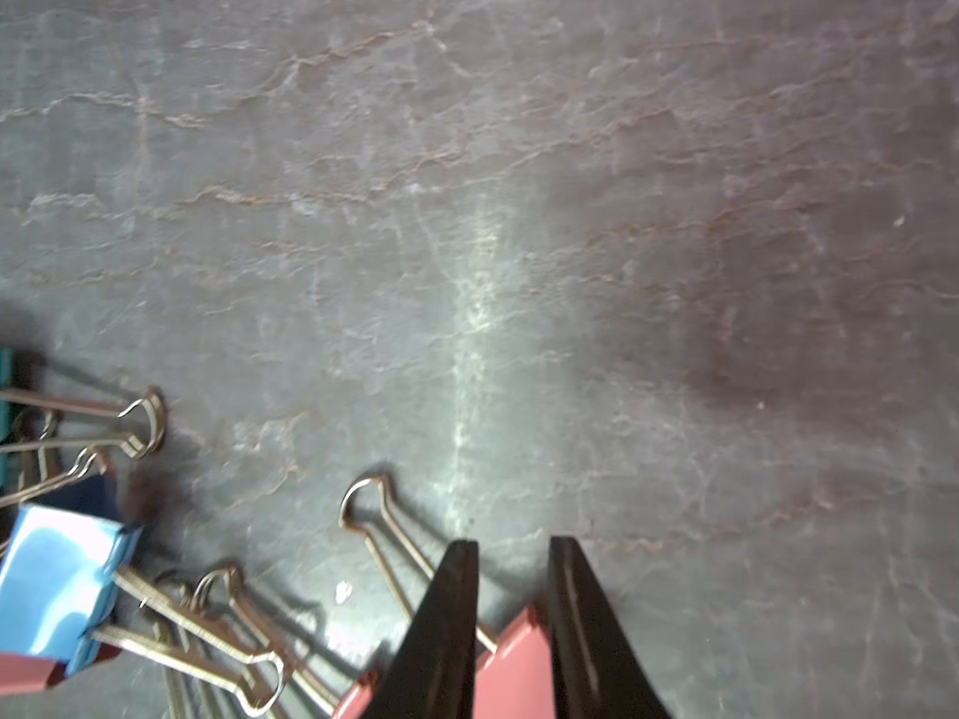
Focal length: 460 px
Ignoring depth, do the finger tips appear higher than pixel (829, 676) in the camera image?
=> yes
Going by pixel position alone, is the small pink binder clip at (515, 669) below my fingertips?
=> yes
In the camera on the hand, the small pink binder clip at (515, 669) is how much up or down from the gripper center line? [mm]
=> 61 down
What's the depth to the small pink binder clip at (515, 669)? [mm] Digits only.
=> 135
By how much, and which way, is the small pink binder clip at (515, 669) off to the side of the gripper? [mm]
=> 2 to the right
